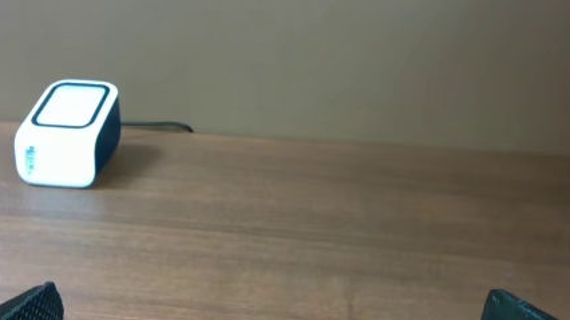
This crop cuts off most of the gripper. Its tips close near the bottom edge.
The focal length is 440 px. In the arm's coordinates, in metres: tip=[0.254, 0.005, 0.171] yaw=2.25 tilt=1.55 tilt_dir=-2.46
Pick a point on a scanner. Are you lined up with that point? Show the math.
Scanner: pixel (68, 133)
Going straight down, the gripper lands: below the image
Gap right in the image ~ -0.215 m
Gap up in the image ~ 0.360 m
Image right, in the arm's axes = (cos(yaw), sin(yaw)) = (cos(2.25), sin(2.25)) = (-0.628, 0.778)
Image up, in the arm's axes = (-sin(yaw), cos(yaw)) = (-0.778, -0.628)
Move = gap right * image right + gap up * image up = -0.215 * (-0.628, 0.778) + 0.360 * (-0.778, -0.628) = (-0.145, -0.393) m
New position = tip + move = (0.254, 0.005) + (-0.145, -0.393) = (0.109, -0.388) m
Length of the move = sqrt((-0.145)**2 + (-0.393)**2) = 0.419 m
Lined up (within 0.02 m)? 0.419 >= 0.02, so no
